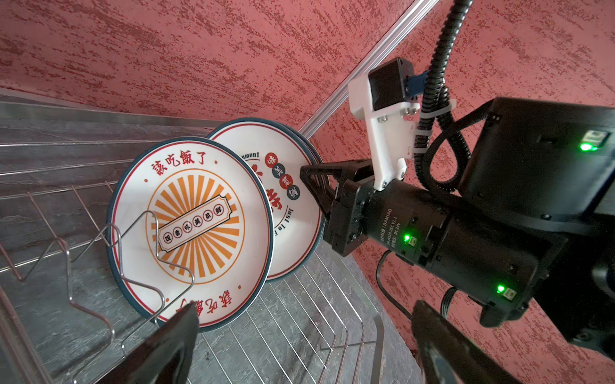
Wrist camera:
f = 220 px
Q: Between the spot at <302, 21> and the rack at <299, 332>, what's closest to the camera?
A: the rack at <299, 332>
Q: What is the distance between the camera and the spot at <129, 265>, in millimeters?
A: approx. 227 mm
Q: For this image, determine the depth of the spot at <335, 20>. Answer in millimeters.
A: approx. 466 mm
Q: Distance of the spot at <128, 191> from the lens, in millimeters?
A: approx. 227 mm
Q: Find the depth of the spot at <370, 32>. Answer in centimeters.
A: approx. 56.2 cm
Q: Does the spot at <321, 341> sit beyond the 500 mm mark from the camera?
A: no
